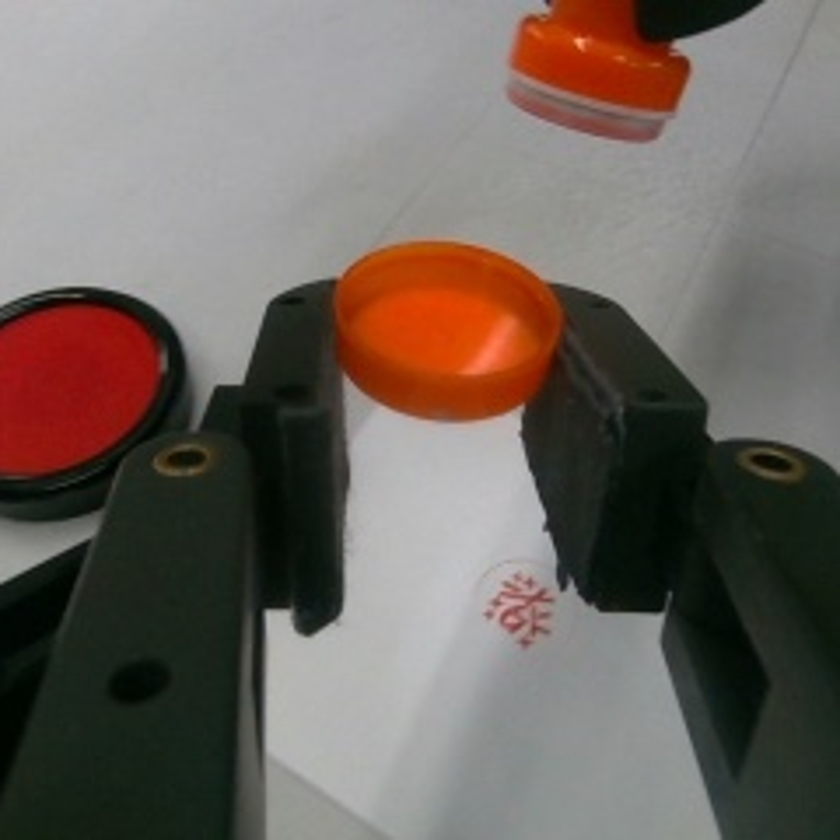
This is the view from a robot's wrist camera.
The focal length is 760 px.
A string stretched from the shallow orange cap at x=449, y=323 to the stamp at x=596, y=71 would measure 4.7 cm.
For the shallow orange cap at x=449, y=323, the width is 2.5 cm.
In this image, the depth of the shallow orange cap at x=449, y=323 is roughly 8.6 cm.
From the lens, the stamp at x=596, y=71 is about 10.5 cm away.
